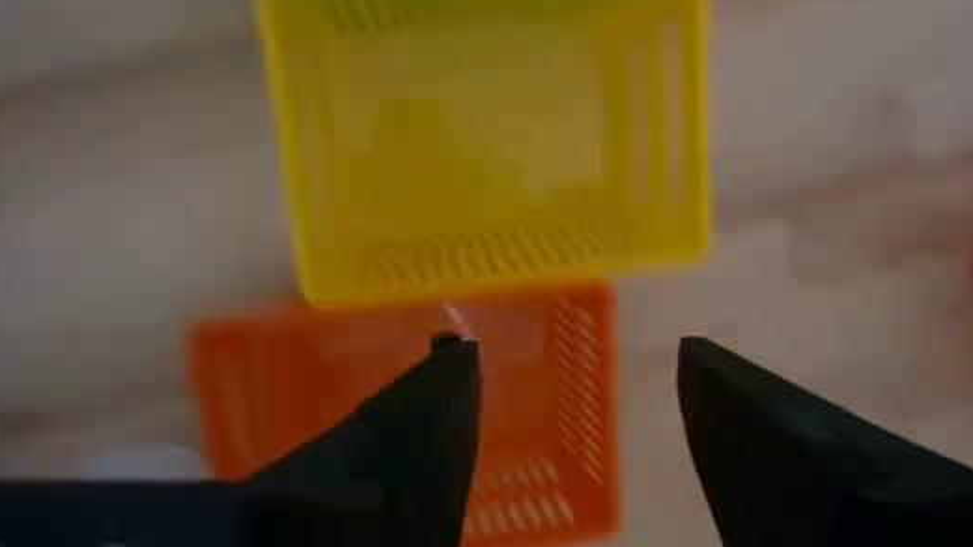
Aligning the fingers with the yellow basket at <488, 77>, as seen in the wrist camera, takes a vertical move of 4.1 centimetres up.
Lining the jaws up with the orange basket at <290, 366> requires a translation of 11.6 centimetres left and 7.7 centimetres down.
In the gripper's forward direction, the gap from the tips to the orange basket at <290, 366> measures 13.4 centimetres.
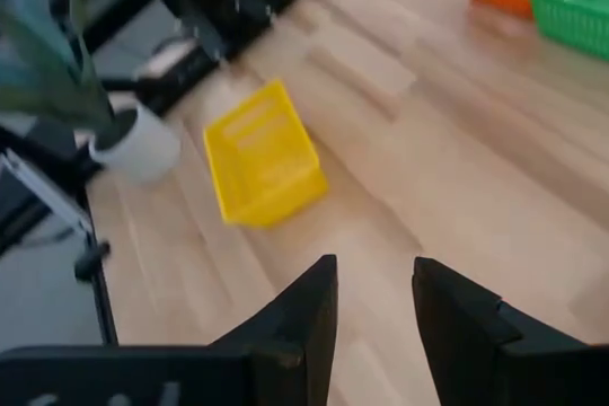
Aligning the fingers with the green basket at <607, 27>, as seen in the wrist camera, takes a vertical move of 8.9 centimetres up.
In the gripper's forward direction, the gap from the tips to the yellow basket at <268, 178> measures 32.9 centimetres.
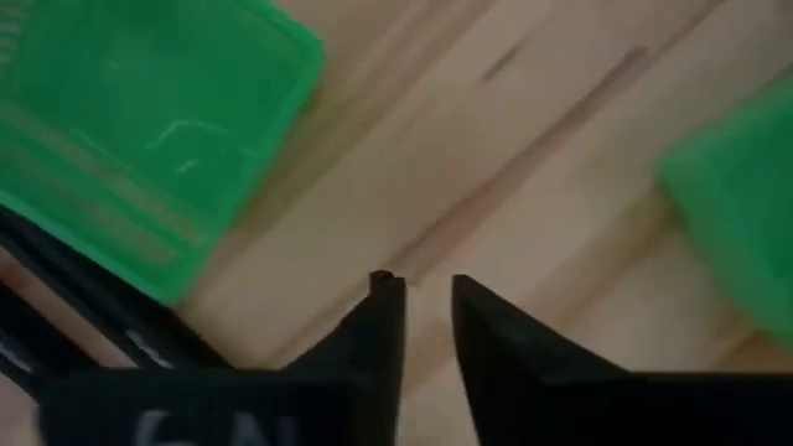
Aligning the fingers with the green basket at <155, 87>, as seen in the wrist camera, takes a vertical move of 5.3 centimetres up.
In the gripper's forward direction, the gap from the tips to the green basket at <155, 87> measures 9.9 centimetres.
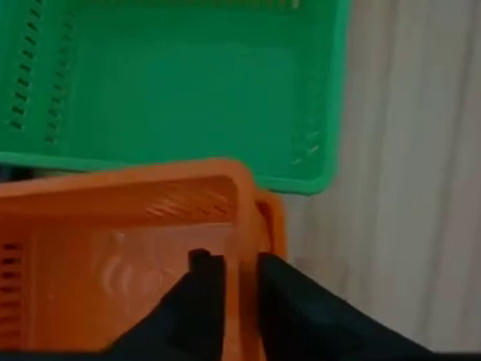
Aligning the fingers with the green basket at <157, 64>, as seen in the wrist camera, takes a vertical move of 4.9 centimetres up.
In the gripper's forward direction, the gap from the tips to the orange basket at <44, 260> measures 4.9 centimetres.
